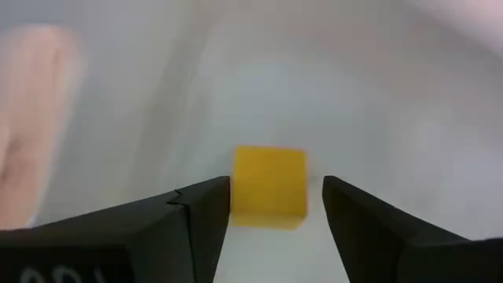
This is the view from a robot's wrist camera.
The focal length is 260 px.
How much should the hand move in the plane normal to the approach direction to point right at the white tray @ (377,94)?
Move the gripper 6.0 centimetres to the right and 3.3 centimetres up.
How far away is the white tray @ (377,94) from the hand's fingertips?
Distance is 8.3 centimetres.
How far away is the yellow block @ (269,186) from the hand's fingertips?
Distance is 0.4 centimetres.
